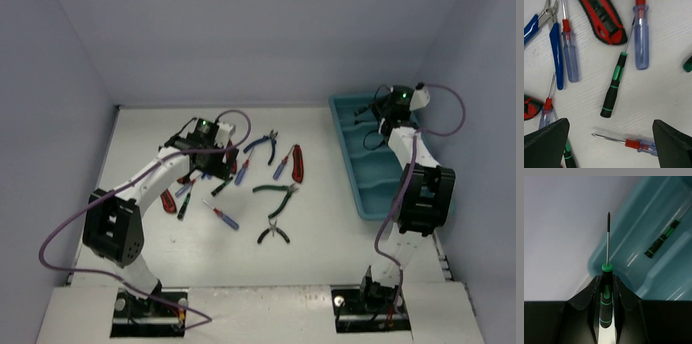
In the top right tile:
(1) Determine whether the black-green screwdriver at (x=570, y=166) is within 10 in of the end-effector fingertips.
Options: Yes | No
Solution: Yes
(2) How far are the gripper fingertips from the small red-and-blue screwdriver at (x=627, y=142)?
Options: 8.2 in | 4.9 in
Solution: 4.9 in
